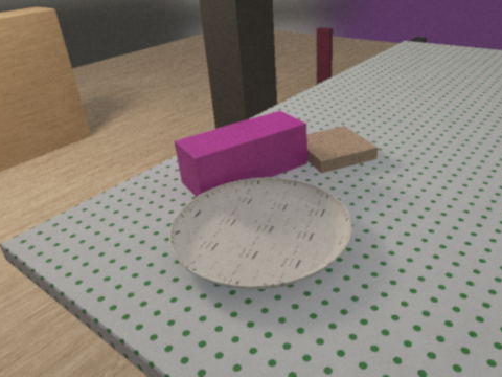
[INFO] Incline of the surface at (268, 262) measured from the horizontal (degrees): 0
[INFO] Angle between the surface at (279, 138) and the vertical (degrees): 1
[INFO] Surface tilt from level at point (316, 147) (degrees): 1
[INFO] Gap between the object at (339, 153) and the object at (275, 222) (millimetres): 68
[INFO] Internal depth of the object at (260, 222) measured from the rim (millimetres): 17
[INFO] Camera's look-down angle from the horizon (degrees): 31
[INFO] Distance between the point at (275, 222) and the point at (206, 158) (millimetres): 131
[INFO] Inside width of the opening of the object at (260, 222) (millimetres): 220
